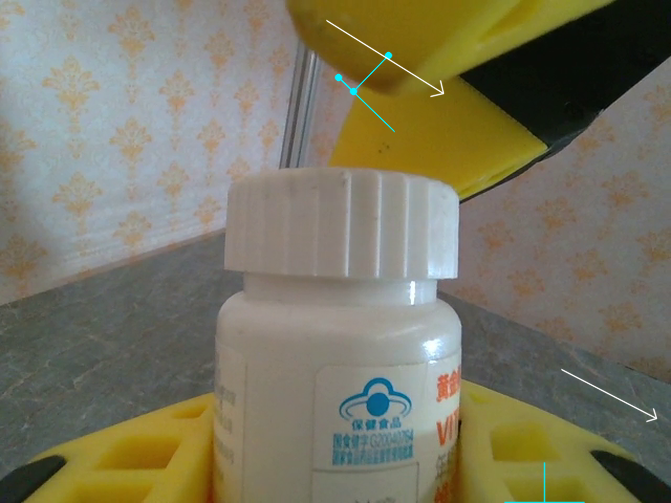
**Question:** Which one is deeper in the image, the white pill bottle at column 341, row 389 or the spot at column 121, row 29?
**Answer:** The spot at column 121, row 29

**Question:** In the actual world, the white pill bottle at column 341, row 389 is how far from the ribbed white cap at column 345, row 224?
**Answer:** About 2.2 cm

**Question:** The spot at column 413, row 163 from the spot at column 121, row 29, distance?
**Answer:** About 49.5 cm

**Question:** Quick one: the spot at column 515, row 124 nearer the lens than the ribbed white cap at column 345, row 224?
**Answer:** No

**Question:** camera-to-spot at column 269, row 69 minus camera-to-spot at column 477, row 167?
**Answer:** About 59.3 cm

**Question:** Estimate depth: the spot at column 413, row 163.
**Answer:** About 10.9 cm

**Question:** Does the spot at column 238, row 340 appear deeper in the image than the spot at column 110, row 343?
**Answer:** No

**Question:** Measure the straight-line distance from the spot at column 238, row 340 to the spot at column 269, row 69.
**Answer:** About 72.4 cm

